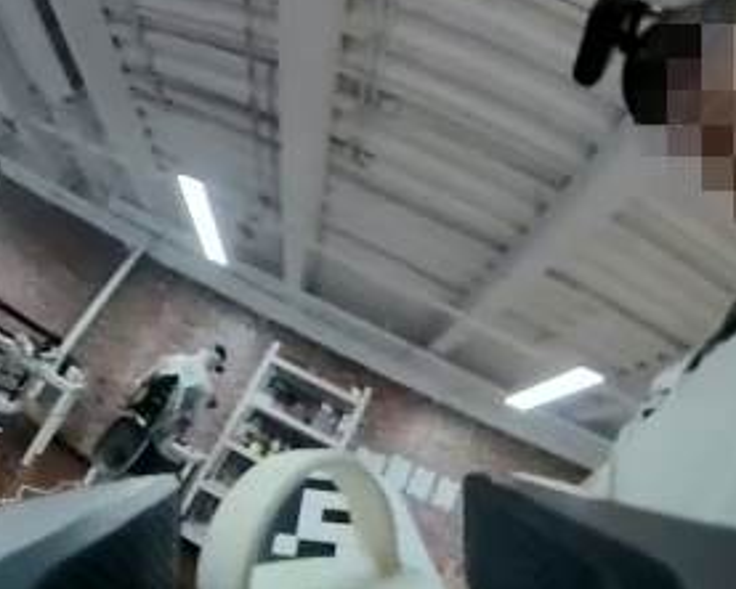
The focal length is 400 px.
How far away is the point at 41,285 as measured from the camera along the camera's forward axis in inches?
146.33

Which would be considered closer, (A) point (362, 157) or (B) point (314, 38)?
(B) point (314, 38)

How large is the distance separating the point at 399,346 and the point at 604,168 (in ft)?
8.896

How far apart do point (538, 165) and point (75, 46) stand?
3041 millimetres

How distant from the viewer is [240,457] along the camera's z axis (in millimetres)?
3345

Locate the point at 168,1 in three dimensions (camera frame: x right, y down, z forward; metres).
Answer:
(-1.155, -1.778, 1.904)

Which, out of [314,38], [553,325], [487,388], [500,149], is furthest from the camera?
[487,388]

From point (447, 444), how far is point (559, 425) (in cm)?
132.3

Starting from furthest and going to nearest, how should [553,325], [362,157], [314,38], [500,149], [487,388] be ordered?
[487,388] → [553,325] → [362,157] → [500,149] → [314,38]

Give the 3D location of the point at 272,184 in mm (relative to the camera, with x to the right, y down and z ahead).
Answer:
(-776, -911, 3159)

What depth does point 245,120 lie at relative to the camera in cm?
261.3

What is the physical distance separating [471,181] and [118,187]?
3809mm

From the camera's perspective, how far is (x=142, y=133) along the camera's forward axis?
123.32 inches

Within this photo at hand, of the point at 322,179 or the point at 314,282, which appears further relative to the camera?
the point at 314,282

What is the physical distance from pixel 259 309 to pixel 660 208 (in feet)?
11.898

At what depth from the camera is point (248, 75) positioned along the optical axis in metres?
2.246

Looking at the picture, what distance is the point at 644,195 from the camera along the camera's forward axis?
190.6 cm

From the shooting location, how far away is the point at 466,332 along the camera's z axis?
335.3 centimetres

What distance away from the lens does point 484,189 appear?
2.367 metres

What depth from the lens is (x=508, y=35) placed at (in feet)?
5.011

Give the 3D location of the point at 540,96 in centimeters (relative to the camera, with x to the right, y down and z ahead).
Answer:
(82.0, -91.6, 171.4)

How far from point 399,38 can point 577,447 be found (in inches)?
175.17

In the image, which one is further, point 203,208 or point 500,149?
point 203,208
